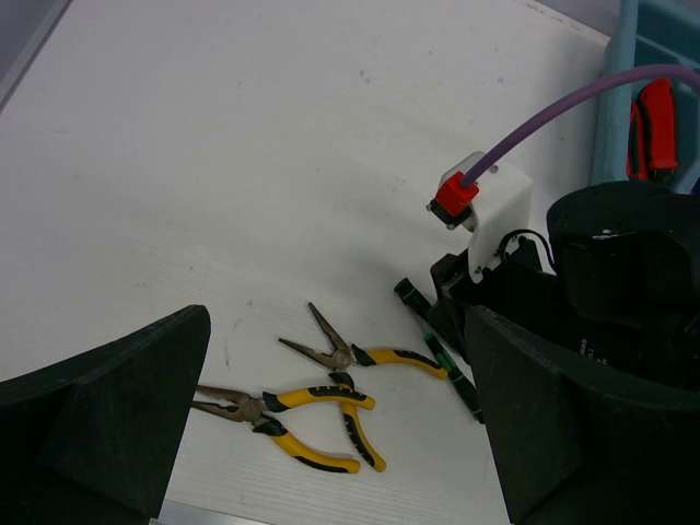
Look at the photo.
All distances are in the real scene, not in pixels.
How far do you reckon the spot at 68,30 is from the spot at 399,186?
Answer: approximately 362 millimetres
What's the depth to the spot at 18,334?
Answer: approximately 338 millimetres
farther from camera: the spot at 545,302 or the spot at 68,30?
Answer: the spot at 68,30
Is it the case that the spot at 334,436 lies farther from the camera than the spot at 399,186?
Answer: no
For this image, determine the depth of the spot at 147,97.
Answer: approximately 414 millimetres
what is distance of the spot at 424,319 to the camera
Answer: approximately 423 millimetres
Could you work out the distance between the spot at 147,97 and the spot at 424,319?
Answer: approximately 349 millimetres
